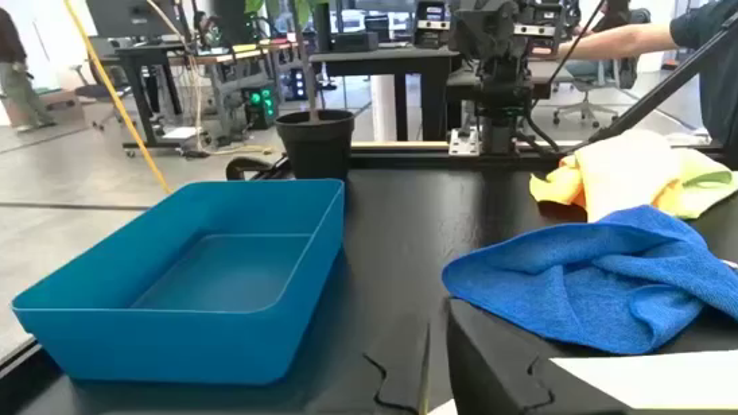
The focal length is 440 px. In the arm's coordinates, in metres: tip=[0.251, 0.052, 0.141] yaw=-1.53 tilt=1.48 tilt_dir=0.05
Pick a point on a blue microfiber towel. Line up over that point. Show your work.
Blue microfiber towel: at (605, 283)
Going straight down, the gripper lands: below the picture
Error right in the picture ~ 0.164 m
Error up in the picture ~ 0.243 m
Picture right, in the arm's axes = (cos(yaw), sin(yaw)) = (cos(-1.53), sin(-1.53)) = (0.041, -0.999)
Picture up, in the arm's axes = (-sin(yaw), cos(yaw)) = (0.999, 0.041)
Move = error right * picture right + error up * picture up = 0.164 * (0.041, -0.999) + 0.243 * (0.999, 0.041) = (0.249, -0.154) m
New position = tip + move = (0.251, 0.052) + (0.249, -0.154) = (0.500, -0.102) m
Length of the move = sqrt(0.249**2 + (-0.154)**2) = 0.293 m
Lined up already (within 0.02 m)? 0.293 >= 0.02, so no
